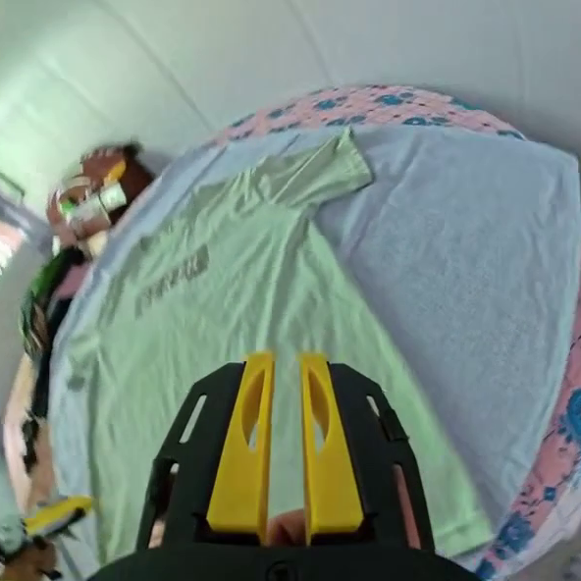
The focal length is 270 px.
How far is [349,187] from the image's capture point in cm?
46.0

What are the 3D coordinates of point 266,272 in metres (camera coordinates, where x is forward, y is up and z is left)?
(0.426, 0.029, 0.037)

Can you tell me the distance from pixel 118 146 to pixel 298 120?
1165 millimetres

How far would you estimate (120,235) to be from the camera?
865 millimetres

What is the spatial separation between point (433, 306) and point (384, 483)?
0.889 ft

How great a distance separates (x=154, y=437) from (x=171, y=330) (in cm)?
19.0

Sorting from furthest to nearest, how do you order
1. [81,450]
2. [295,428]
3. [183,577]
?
[81,450] > [295,428] > [183,577]

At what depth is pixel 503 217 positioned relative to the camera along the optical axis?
313 millimetres

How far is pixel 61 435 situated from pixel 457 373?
88.8 cm

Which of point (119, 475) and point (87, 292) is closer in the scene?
point (119, 475)

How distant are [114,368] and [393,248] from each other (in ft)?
1.88

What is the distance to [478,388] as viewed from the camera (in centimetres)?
21.8

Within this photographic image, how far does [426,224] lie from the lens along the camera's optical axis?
357 millimetres

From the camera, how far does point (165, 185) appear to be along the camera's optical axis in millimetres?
902

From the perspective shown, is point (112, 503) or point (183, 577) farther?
point (112, 503)

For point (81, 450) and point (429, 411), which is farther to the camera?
point (81, 450)

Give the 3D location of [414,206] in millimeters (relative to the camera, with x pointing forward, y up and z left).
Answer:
(383, 132, -180)

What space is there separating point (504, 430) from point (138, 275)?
0.76 metres

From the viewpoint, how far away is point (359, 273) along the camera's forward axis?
1.165ft

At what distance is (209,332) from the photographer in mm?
414

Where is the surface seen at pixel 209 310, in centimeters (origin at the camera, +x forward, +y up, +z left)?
(44.1, -2.9, 13.3)

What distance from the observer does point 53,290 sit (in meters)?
1.35

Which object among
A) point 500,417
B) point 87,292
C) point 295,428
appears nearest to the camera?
point 500,417
